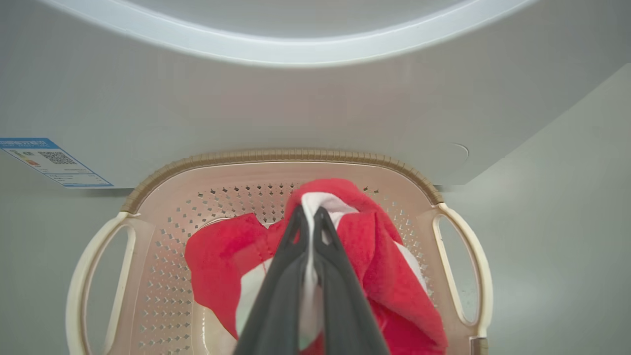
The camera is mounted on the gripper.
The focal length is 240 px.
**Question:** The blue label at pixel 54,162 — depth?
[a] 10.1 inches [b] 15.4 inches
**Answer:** a

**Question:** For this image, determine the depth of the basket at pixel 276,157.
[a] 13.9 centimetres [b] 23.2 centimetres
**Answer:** b

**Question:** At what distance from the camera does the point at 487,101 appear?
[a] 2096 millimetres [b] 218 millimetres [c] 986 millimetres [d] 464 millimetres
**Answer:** b

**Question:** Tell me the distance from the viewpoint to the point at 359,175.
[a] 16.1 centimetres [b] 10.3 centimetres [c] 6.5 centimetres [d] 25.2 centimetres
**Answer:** d

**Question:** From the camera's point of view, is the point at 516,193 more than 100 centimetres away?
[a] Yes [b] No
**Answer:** b

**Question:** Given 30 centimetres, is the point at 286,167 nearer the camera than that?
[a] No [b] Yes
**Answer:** b

